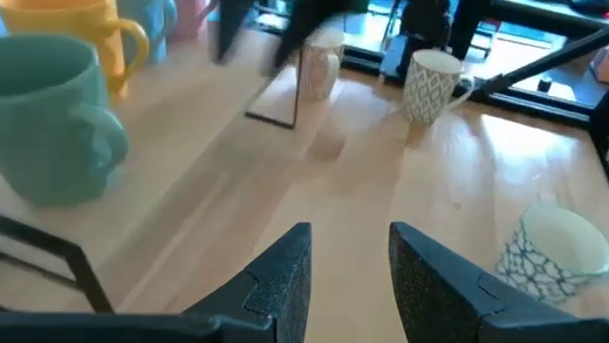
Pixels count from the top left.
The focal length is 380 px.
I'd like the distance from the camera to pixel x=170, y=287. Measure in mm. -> Looks like 401 mm.
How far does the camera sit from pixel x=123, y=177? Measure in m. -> Depth: 0.307 m.
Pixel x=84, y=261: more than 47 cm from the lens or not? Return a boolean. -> False
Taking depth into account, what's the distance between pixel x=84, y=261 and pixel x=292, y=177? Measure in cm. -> My estimate is 33.5 cm.
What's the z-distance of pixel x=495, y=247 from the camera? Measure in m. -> Around 0.481 m.
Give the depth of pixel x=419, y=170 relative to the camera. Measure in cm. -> I'd estimate 57.8 cm.
